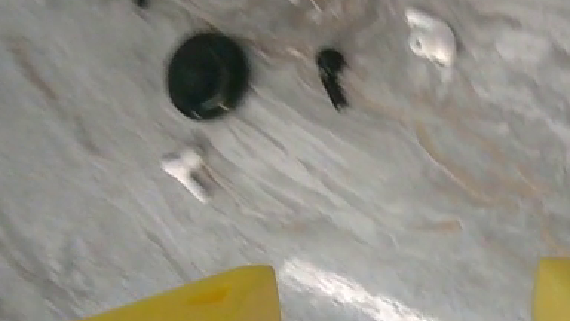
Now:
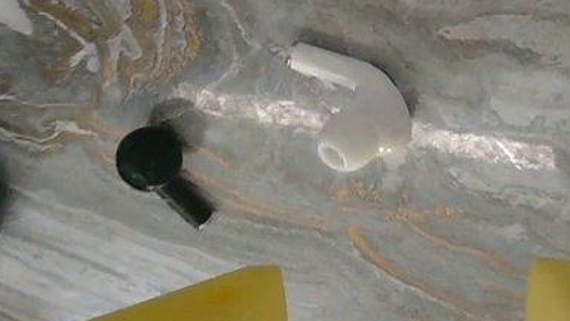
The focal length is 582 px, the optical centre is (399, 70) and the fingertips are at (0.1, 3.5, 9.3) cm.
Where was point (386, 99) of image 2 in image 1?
[446, 39]
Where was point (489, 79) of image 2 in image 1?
[496, 35]
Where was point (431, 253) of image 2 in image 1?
[456, 142]
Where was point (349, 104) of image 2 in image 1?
[428, 40]
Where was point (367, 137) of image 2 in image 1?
[433, 61]
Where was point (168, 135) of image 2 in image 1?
[338, 57]
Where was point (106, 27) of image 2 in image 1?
[330, 1]
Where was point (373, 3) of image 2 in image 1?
out of view
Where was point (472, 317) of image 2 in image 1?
[474, 193]
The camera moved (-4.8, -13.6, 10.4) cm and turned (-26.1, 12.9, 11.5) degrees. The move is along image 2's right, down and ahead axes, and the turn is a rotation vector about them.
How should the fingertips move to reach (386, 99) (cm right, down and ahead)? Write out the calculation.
Same point in image 1: (446, 39)
Lens distortion: small
With the camera's turn undone = (446, 39) rotated by (26.1, -12.9, -11.5) degrees = (272, -252)
Shift in y = -252 - 99 = -351 px
Pixels from centre = -252 - 70 = -322 px
Depth = (focal length * move down - pixels from centre * move ahead) / shift = (582 * (-13.6) - (-322) * 10.4) / (-351) = (-7915.2 - (-3348.8)) / (-351) = -4566.4 / (-351) = 13.0 cm
Right of the camera = (x - centre x) * depth / focal length = (386 - 399) * 13.0 / 582 = -0.3 cm
Down from the camera = (y - centre y) * depth / focal length = (99 - 70) * 13.0 / 582 = 0.6 cm
From the fingertips = (right, down, depth) - fingertips = (-0.3, 0.6, 13.0) - (0.1, 3.5, 9.3) = (-0.4, -2.9, 3.7) cm
Between the fingers? no
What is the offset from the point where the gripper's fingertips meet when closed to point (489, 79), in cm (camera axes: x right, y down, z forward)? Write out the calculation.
Same point in image 1: (496, 35)
Lens distortion: small
With the camera's turn undone = (496, 35) rotated by (26.1, -12.9, -11.5) degrees = (327, -265)
Shift in y = -265 - 79 = -344 px
Pixels from centre = -265 - 70 = -335 px
Depth = (focal length * move down - pixels from centre * move ahead) / shift = (582 * (-13.6) - (-335) * 10.4) / (-344) = (-7915.2 - (-3484)) / (-344) = -4431.2 / (-344) = 12.9 cm
Right of the camera = (x - centre x) * depth / focal length = (489 - 399) * 12.9 / 582 = 2.0 cm
Down from the camera = (y - centre y) * depth / focal length = (79 - 70) * 12.9 / 582 = 0.2 cm
From the fingertips = (right, down, depth) - fingertips = (2.0, 0.2, 12.9) - (0.1, 3.5, 9.3) = (1.9, -3.3, 3.6) cm
Between the fingers? no
